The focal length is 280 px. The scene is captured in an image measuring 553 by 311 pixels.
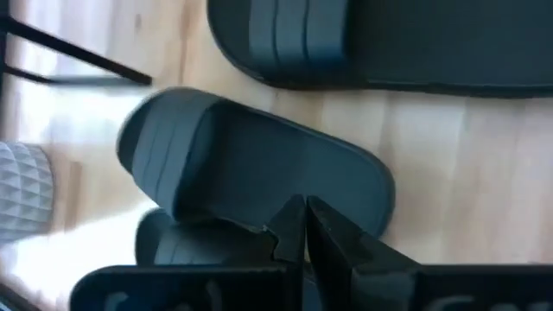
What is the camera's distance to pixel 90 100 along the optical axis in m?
0.34

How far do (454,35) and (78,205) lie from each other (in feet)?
1.39

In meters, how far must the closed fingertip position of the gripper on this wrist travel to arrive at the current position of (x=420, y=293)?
0.07

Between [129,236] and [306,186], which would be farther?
[129,236]

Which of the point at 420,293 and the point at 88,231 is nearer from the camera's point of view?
the point at 420,293

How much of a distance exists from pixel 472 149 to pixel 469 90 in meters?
0.04

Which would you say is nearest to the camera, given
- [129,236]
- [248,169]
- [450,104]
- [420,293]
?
[420,293]

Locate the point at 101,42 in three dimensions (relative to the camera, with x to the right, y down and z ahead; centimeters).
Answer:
(-21.3, -13.9, 33.3)

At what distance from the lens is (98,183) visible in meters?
0.34

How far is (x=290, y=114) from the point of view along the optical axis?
21.9 cm

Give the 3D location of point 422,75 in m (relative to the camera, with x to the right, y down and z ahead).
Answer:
(0.089, -0.052, 0.174)

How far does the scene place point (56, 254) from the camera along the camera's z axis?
36.3 centimetres

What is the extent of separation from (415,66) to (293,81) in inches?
3.14

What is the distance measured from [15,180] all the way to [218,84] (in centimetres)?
28.5

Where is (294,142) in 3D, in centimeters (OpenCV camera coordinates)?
(1.1, -1.2, 21.1)

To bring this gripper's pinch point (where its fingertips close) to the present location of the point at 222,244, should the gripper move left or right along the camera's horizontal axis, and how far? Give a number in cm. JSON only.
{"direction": "left", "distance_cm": 5.0}

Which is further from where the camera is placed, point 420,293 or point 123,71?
point 123,71

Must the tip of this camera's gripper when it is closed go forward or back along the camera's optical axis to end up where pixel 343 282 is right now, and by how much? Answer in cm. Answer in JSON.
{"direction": "back", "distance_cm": 4.8}

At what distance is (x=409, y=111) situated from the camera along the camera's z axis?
0.18m

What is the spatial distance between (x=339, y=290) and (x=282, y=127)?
0.525 feet

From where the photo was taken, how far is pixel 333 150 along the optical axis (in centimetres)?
19.9

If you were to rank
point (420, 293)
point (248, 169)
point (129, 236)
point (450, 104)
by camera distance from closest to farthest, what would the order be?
point (420, 293)
point (450, 104)
point (248, 169)
point (129, 236)

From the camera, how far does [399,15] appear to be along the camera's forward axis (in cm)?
18.0

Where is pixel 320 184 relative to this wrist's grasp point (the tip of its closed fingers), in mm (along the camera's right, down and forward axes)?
(20, 0, 96)

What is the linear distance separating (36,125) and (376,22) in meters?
0.45

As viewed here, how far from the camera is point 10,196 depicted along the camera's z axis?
32.1 centimetres

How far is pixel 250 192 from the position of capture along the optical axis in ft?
0.73
